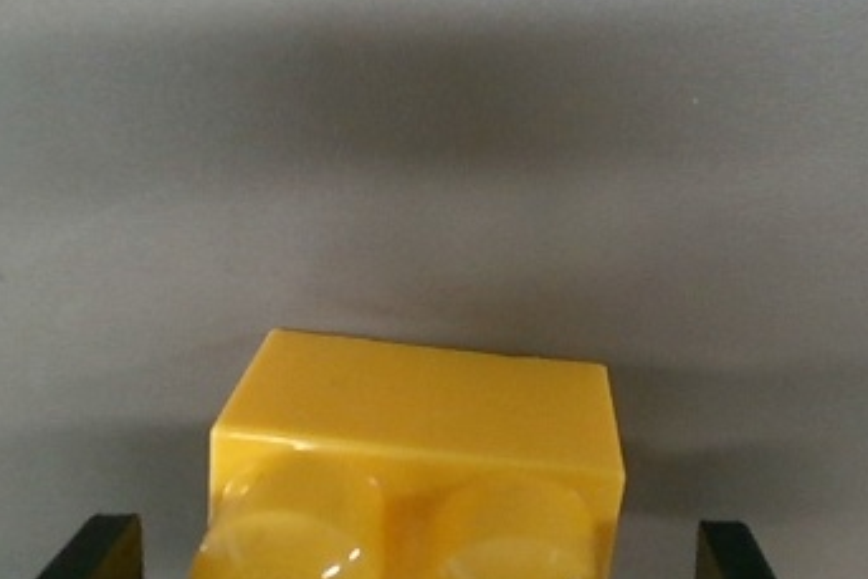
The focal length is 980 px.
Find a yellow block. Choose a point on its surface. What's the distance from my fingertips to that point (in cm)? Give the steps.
Where the fingertips would meet: at (422, 545), depth: about 16.4 cm
Yellow block: at (421, 486), depth: about 14.6 cm
Forward = object depth - fingertip depth = 14.6 - 16.4 = -1.8 cm
Right of the fingertips: about 0.1 cm
Down from the fingertips: about -1.6 cm
Total distance = sqrt(forward^2 + right^2 + down^2) = sqrt((-1.8)^2 + 0.1^2 + (-1.6)^2) = 2.4 cm
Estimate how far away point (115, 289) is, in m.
0.176
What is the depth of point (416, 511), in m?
0.146
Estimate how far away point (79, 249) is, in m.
0.174
